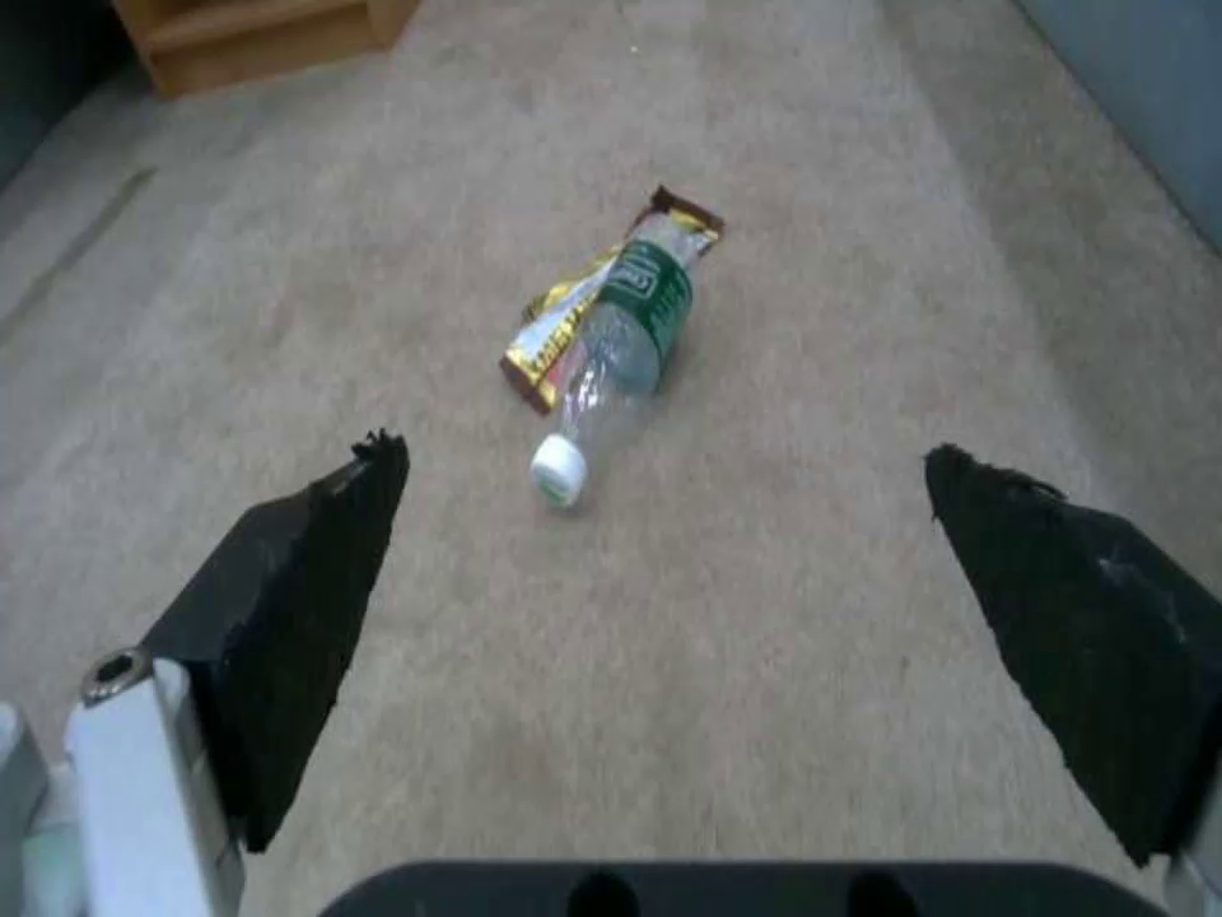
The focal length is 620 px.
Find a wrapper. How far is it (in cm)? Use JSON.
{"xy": [550, 343], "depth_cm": 46.1}
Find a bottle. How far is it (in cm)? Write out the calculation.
Pixel: (618, 357)
Opposite edges: (579, 334), (658, 377)
Apparent span = √((658 - 579)² + (377 - 334)²) = 90 px
Physical span ≈ 5.6 cm
Distance from the camera = focal length · physical span / apparent span = 620 · 5.6 / 90 = 38.6 cm
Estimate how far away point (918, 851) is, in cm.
26.7
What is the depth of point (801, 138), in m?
0.591
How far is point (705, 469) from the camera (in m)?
0.396
